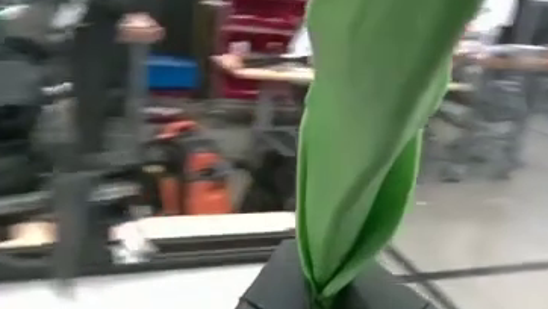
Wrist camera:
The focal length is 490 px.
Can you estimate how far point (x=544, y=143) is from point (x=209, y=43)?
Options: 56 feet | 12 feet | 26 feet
12 feet
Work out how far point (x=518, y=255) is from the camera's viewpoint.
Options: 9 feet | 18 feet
9 feet
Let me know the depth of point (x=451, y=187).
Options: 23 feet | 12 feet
12 feet
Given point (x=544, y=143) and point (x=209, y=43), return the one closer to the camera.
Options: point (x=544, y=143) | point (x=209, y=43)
point (x=209, y=43)
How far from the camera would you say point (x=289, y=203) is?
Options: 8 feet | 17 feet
8 feet
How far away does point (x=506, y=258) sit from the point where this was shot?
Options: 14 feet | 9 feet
9 feet
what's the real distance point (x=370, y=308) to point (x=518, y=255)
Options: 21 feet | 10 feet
10 feet
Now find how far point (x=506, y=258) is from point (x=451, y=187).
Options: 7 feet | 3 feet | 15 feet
3 feet
